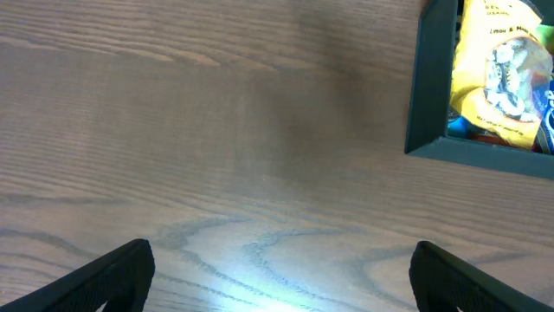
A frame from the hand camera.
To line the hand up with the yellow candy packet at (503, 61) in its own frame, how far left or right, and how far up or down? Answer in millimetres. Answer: right: 211 mm, up: 38 mm
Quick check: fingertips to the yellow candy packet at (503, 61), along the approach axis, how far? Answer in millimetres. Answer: 204 mm
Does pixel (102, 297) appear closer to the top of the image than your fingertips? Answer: no
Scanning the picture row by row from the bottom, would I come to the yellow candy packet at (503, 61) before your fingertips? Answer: no
